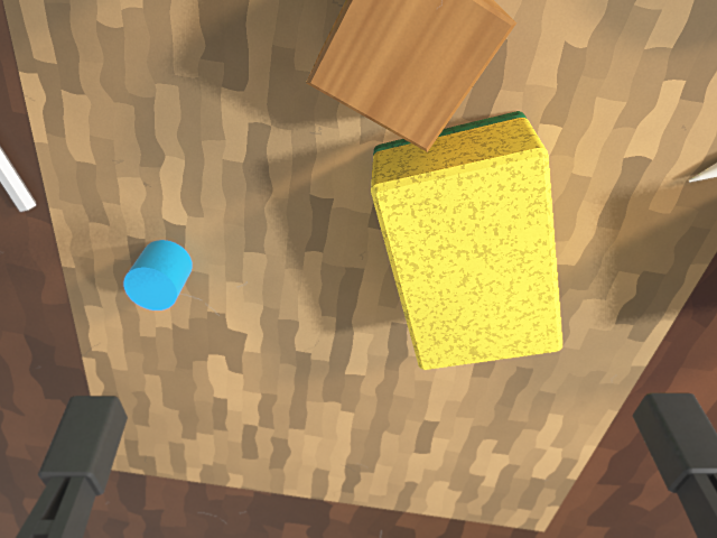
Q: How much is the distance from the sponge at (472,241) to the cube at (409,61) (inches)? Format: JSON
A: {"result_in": 2.6}
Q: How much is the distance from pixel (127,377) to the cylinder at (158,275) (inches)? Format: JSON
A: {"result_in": 4.0}
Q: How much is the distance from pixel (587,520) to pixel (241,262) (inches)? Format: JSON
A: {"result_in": 10.8}
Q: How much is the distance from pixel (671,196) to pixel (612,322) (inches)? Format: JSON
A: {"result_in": 2.6}
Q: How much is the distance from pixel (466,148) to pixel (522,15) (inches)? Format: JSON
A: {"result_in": 1.9}
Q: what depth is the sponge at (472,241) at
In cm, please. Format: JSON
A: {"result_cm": 19.2}
